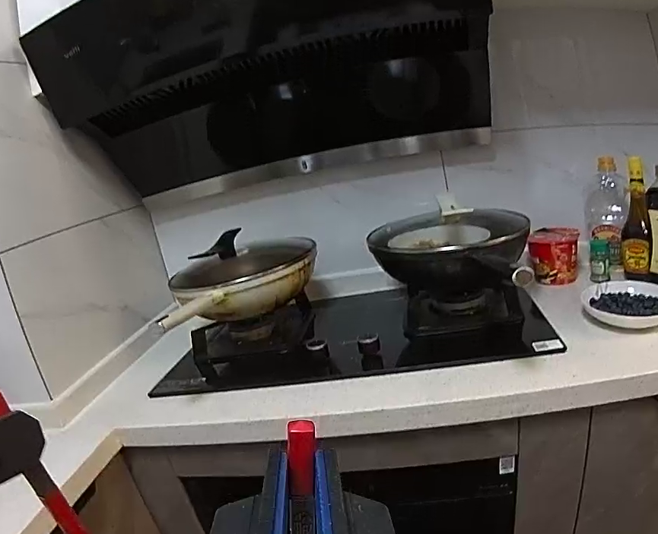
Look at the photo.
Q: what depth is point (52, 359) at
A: roughly 792 mm
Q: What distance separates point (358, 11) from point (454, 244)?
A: roughly 448 mm
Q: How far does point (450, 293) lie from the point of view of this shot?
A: roughly 879 mm
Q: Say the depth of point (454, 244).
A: roughly 815 mm
